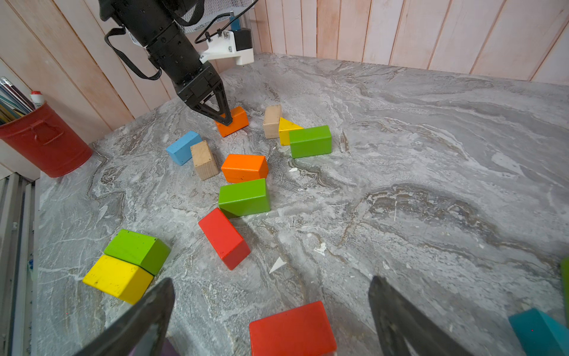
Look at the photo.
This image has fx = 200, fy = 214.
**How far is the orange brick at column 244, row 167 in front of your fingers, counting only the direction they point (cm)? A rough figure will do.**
19 centimetres.

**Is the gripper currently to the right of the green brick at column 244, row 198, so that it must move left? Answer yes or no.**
Yes.

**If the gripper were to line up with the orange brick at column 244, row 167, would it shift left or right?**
Left.

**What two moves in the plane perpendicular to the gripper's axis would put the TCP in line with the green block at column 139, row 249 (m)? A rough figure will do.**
0.15 metres left, 0.08 metres down.

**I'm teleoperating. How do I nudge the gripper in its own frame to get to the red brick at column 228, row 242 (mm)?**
47 millimetres left, 61 millimetres down, 91 millimetres forward.

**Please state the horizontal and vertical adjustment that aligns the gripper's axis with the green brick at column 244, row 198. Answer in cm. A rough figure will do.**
4 centimetres left, 4 centimetres down.

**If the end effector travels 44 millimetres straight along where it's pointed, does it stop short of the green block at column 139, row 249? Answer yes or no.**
Yes.

